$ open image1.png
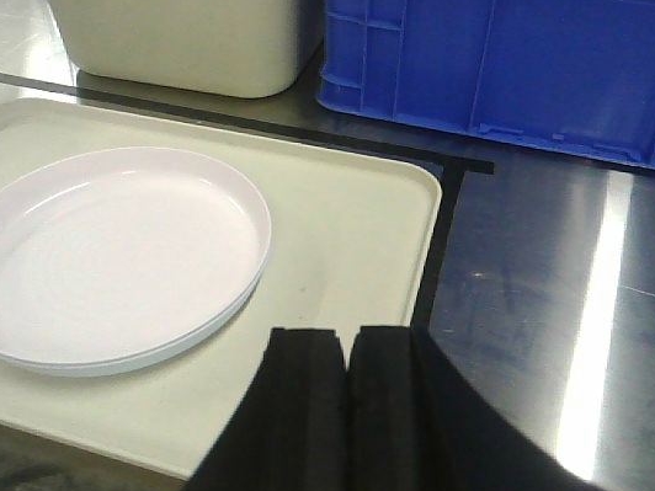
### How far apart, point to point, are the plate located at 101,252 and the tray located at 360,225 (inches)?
6.5 inches

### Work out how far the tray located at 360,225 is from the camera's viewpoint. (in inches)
16.1 inches

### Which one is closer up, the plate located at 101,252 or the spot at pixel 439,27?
the plate located at 101,252

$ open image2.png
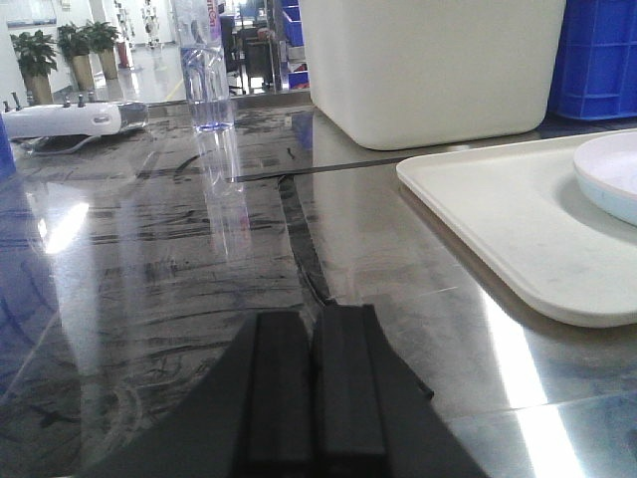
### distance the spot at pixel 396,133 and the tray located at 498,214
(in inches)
7.2 inches

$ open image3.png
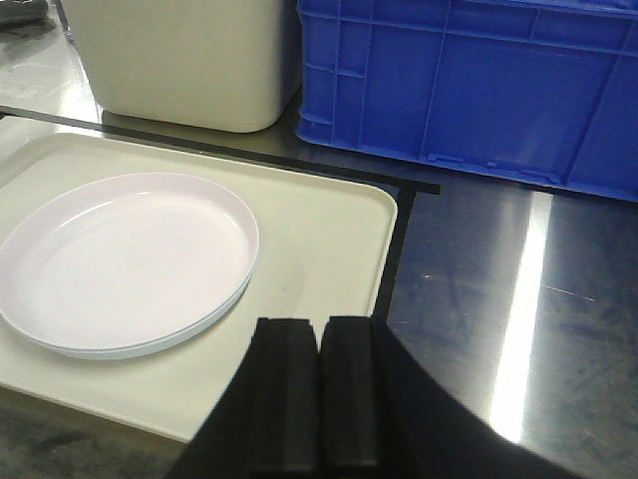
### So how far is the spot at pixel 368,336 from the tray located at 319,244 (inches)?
11.6 inches

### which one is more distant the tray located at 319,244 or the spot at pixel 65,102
the spot at pixel 65,102

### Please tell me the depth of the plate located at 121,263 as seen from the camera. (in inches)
14.6 inches

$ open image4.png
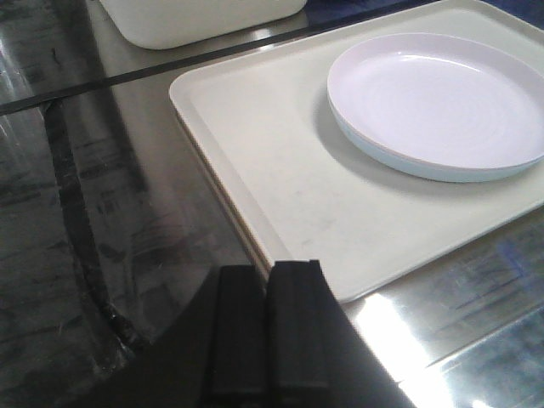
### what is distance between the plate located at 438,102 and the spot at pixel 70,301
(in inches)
12.5 inches

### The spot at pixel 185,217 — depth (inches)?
11.5 inches

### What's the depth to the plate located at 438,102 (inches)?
14.2 inches

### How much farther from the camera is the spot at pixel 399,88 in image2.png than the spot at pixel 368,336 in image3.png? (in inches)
15.1 inches

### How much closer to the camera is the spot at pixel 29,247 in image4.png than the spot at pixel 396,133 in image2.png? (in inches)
9.3 inches

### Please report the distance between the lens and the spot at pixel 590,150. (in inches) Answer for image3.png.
17.3 inches

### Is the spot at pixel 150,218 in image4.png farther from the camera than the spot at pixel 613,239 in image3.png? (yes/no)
no

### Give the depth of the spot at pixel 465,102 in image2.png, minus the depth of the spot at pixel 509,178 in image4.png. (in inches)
8.0 inches

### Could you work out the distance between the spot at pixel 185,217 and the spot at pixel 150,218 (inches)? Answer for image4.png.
1.0 inches

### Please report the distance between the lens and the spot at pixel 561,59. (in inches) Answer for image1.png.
16.9 inches

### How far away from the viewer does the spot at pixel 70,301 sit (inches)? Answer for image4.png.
9.9 inches

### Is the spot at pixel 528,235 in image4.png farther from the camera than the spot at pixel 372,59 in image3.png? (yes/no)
no

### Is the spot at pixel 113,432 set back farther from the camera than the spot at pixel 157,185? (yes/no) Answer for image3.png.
no

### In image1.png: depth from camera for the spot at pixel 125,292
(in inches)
14.1 inches

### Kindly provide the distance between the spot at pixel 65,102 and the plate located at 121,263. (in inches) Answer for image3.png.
13.1 inches

